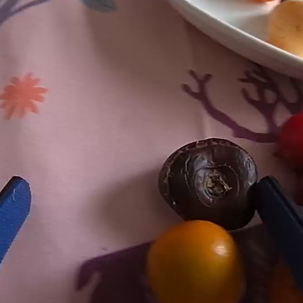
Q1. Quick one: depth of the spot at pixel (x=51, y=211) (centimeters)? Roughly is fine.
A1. Approximately 12 cm.

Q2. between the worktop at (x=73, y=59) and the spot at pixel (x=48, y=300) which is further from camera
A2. The worktop at (x=73, y=59).

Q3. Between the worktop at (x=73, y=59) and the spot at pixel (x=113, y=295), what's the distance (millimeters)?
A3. Approximately 140 mm.

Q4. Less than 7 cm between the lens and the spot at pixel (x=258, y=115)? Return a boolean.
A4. False

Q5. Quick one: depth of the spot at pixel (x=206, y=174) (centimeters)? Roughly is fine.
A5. Approximately 11 cm.

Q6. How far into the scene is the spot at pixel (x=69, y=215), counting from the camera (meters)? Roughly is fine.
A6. Approximately 0.12 m.

